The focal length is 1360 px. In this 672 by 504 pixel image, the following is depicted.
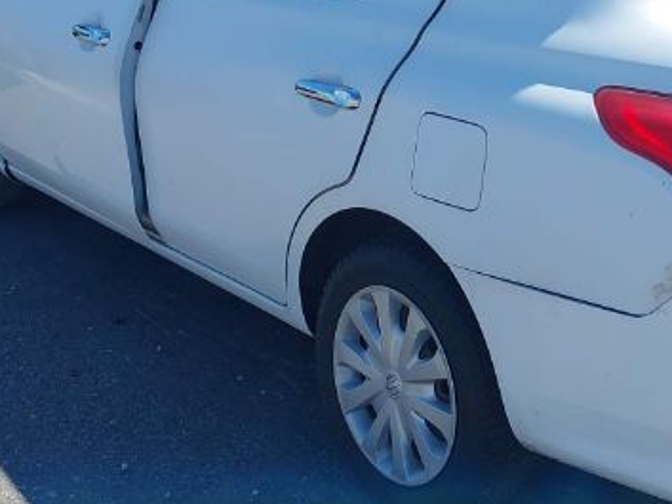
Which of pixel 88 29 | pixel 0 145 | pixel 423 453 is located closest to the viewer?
pixel 423 453

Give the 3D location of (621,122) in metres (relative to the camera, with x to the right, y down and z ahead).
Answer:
(0.58, -0.26, 2.69)

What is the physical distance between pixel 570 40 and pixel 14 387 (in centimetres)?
223

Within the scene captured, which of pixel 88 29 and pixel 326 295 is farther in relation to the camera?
pixel 88 29

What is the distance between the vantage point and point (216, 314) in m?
4.83

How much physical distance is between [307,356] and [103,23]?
1245 millimetres

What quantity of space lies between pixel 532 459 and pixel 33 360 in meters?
1.79

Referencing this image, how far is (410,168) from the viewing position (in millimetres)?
3150

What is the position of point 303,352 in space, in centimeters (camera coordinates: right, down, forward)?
(-10, 33, 452)

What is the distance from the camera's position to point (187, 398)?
4.22m

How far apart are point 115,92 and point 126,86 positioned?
7 centimetres

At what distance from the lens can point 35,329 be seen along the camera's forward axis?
15.5 ft

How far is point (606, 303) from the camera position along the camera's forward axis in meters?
2.74

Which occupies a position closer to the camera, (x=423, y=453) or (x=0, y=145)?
(x=423, y=453)

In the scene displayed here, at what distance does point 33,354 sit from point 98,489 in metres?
0.95

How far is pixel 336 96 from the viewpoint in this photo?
337 cm

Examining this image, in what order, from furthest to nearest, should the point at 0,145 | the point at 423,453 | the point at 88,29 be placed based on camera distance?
the point at 0,145 → the point at 88,29 → the point at 423,453

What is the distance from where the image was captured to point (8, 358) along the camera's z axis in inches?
178

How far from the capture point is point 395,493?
3536 millimetres

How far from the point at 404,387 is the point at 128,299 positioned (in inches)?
71.0

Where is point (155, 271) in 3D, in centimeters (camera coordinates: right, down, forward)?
(-67, 7, 524)

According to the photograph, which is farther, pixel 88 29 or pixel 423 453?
pixel 88 29

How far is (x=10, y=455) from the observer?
390cm
